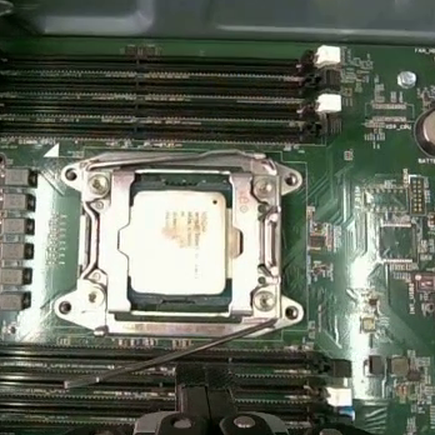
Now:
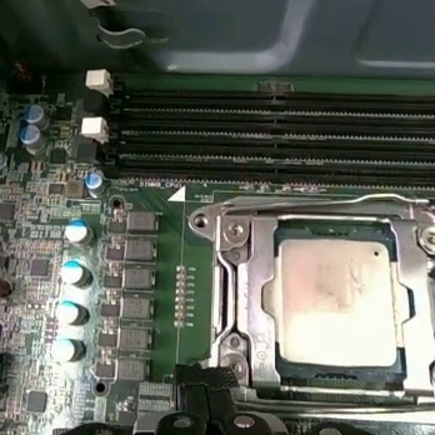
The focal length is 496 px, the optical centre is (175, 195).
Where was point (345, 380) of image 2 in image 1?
[185, 305]
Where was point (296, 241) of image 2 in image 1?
[149, 192]
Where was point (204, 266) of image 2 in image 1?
[73, 214]
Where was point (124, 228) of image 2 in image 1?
[3, 182]
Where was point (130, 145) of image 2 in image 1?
[8, 107]
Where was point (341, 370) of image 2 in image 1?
[182, 297]
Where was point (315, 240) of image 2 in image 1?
[165, 191]
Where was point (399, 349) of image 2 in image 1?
[228, 279]
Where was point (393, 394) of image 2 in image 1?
[220, 315]
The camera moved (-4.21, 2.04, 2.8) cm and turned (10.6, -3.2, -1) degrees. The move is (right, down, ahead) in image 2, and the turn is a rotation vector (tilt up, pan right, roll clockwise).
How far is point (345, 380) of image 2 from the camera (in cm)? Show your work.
Same point in image 1: (185, 305)
Lens distortion: small
With the camera's turn undone = (185, 305) rotated by (-10.6, 3.2, 1) degrees = (211, 407)
Parallax in x = 211 − 345 = -134 px
Pixels from centre = 211 − 175 = 36 px
Depth = (focal length × move right − pixels from centre × move ahead) / parallax = (496 × (-4.21) − 36 × 2.8) / (-134) = (-2088.16 − 100.8) / (-134) = -2188.96 / (-134) = 16.3 cm
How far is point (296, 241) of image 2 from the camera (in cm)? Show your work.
Same point in image 1: (149, 192)
Lens distortion: small
With the camera's turn undone = (149, 192) rotated by (-10.6, 3.2, 1) degrees = (176, 284)
Parallax in x = 176 − 296 = -120 px
Pixels from centre = 176 − 175 = 1 px
Depth = (focal length × move right − pixels from centre × move ahead) / parallax = (496 × (-4.21) − 1 × 2.8) / (-120) = (-2088.16 − 2.8) / (-120) = -2090.96 / (-120) = 17.4 cm
